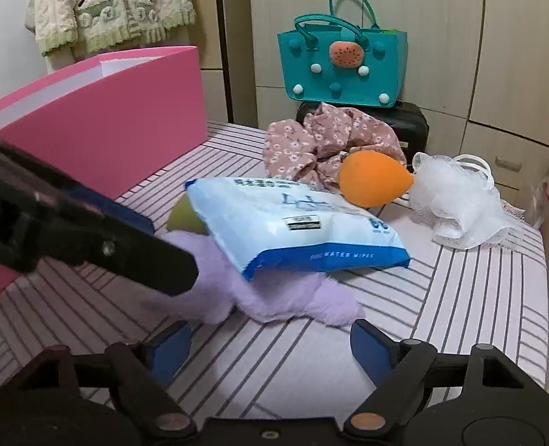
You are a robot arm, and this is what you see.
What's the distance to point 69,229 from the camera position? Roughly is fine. 77 mm
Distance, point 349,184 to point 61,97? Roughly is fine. 219 mm
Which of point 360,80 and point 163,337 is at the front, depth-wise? point 163,337
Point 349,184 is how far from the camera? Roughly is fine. 219 mm
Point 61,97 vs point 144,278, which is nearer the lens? point 144,278
